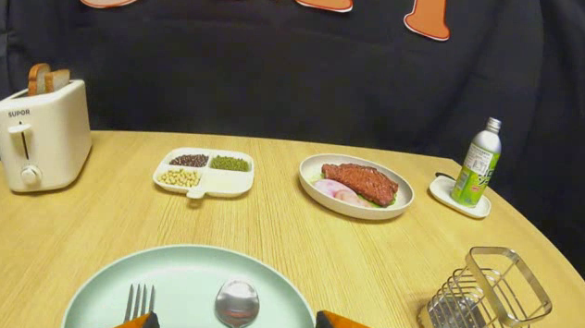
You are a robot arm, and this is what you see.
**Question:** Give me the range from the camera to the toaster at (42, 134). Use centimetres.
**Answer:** 30.5 centimetres

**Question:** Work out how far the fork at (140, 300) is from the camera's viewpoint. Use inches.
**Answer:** 8.2 inches

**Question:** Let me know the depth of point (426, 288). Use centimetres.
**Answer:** 30.1 centimetres

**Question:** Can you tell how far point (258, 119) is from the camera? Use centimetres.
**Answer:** 78.2 centimetres

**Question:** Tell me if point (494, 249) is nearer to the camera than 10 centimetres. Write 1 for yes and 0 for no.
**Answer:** 0

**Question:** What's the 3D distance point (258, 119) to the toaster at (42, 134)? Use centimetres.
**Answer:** 54.1 centimetres

